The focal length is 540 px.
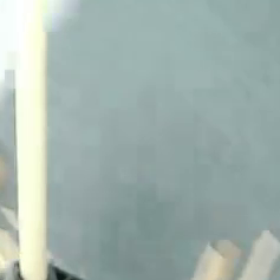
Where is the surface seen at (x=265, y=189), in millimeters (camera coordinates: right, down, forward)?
(84, 34, 376)

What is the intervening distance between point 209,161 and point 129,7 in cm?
15.5

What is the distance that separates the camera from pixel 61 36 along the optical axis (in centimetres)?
45.1

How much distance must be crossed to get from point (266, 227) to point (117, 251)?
0.323 ft

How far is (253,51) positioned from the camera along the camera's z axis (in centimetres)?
42.9

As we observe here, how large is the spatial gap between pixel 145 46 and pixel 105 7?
0.178ft

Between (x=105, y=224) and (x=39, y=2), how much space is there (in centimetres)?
27.4

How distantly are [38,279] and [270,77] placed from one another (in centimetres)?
33.0

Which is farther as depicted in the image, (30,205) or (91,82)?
(91,82)

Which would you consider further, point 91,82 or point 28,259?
point 91,82

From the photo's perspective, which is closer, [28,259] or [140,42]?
[28,259]

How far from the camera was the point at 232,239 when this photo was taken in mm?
360

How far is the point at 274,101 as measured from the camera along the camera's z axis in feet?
1.339

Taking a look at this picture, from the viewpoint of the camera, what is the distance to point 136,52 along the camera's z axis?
43.7 centimetres

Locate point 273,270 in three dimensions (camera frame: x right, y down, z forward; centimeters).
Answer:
(8.4, 8.3, 35.0)

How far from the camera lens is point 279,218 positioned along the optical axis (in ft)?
1.200

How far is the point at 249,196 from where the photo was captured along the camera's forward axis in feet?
1.228

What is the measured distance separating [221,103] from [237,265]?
122mm

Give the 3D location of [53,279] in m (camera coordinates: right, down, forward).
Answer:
(-0.019, 0.031, 0.118)

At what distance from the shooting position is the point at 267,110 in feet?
1.328

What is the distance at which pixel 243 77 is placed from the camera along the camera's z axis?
41.9 centimetres
